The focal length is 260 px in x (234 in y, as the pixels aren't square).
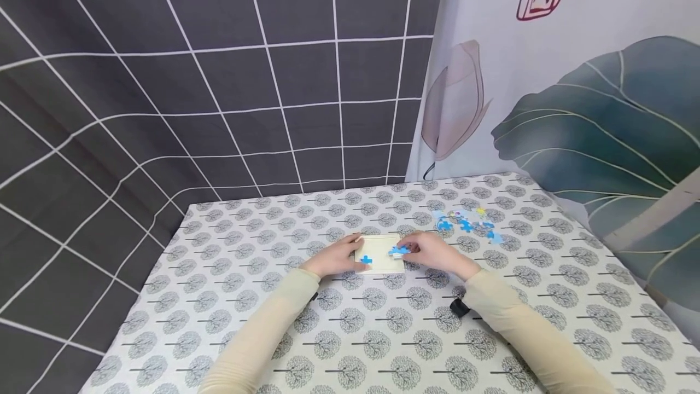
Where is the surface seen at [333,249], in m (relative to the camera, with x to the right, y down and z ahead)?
(-0.026, 0.119, 0.522)

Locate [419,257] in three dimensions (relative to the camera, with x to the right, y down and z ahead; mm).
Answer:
(145, 134, 509)

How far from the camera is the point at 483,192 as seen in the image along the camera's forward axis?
27.72 inches

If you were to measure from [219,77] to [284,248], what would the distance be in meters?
0.424

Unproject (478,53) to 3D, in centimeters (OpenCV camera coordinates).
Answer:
(25.8, -31.0, 49.9)

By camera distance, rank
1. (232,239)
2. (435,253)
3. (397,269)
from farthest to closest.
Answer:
(232,239)
(397,269)
(435,253)

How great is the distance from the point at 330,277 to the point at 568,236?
54.7 centimetres

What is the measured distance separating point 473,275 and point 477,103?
0.422m

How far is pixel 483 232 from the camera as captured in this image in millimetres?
610

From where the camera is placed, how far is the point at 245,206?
741mm

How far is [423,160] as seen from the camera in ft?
2.365

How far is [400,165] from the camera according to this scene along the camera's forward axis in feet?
2.345

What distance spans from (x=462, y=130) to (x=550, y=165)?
0.901 ft

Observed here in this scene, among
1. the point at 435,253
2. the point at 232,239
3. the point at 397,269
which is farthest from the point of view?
the point at 232,239

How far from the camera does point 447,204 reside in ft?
2.257

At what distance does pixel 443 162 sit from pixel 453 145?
63 mm

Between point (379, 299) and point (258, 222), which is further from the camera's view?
point (258, 222)

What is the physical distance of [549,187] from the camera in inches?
27.30

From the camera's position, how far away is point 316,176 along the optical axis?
71.7cm

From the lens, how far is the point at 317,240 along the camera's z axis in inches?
25.24

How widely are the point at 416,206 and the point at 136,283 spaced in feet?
2.245

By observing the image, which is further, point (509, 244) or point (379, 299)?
point (509, 244)
